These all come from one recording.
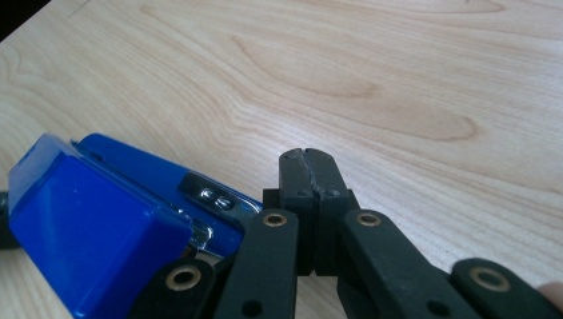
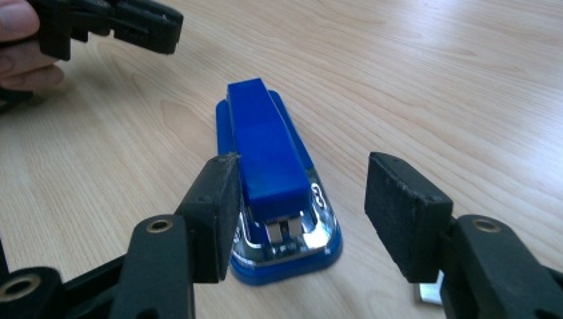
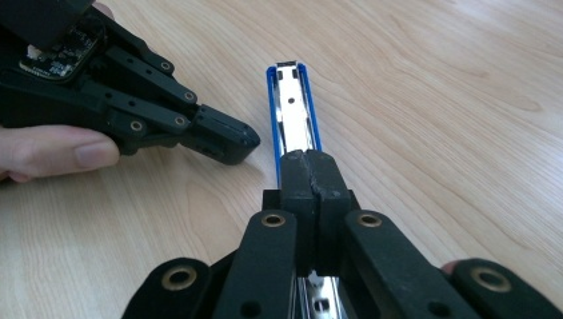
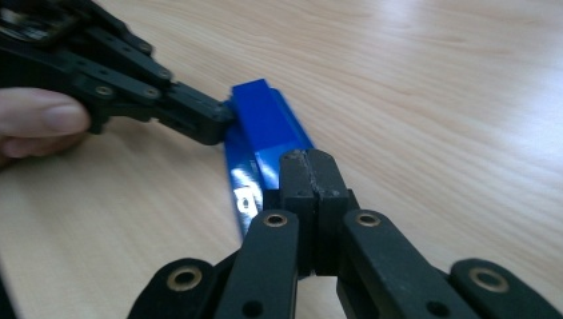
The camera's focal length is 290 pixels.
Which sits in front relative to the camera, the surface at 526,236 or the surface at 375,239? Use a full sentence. In the depth comparison of the surface at 526,236 and the surface at 375,239, the closer one is the surface at 375,239.
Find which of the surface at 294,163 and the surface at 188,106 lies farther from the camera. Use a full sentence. From the camera's viewpoint, the farther of the surface at 294,163 and the surface at 188,106 is the surface at 188,106.
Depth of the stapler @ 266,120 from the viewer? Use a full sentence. The camera is separated from the stapler @ 266,120 by 162 mm.
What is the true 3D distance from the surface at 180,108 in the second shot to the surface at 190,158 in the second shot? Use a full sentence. The direct distance between the surface at 180,108 in the second shot and the surface at 190,158 in the second shot works out to 56 mm.
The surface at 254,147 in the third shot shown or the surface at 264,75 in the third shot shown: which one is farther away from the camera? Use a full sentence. Given the surface at 254,147 in the third shot shown and the surface at 264,75 in the third shot shown, the farther one from the lens is the surface at 264,75 in the third shot shown.
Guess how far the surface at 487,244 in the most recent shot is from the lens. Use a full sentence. The surface at 487,244 in the most recent shot lies at roughly 138 mm from the camera.
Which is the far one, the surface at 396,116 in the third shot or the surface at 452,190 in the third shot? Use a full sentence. Depth comparison of the surface at 396,116 in the third shot and the surface at 452,190 in the third shot: the farther is the surface at 396,116 in the third shot.
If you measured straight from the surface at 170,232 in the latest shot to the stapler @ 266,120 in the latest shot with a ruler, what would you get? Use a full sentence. The direct distance between the surface at 170,232 in the latest shot and the stapler @ 266,120 in the latest shot works out to 81 mm.
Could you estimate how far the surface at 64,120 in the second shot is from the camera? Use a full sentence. The camera sees the surface at 64,120 in the second shot at a depth of 230 mm.
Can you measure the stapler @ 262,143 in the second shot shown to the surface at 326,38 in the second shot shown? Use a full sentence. The Euclidean distance from the stapler @ 262,143 in the second shot shown to the surface at 326,38 in the second shot shown measures 217 mm.
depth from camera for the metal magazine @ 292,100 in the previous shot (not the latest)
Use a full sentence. Measured from the camera, the metal magazine @ 292,100 in the previous shot (not the latest) is 183 mm away.
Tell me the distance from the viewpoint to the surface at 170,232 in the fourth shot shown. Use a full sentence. The depth of the surface at 170,232 in the fourth shot shown is 158 mm.
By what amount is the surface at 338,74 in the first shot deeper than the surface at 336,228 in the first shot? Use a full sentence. Relative to the surface at 336,228 in the first shot, the surface at 338,74 in the first shot is further back by 60 mm.
